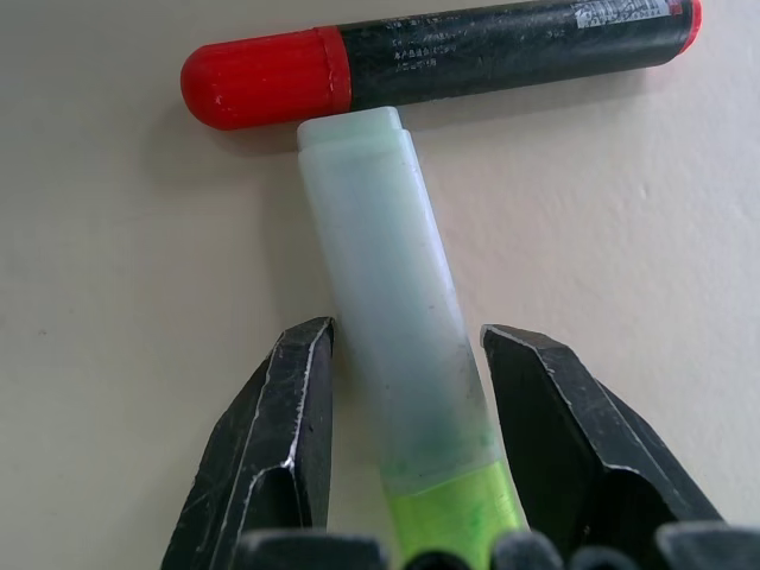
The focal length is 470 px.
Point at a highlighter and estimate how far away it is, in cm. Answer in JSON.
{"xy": [404, 346], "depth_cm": 9.1}
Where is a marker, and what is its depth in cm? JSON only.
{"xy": [439, 59], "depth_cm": 10.0}
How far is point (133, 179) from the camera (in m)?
0.101
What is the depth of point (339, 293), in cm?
9.6
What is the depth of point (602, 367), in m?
0.114
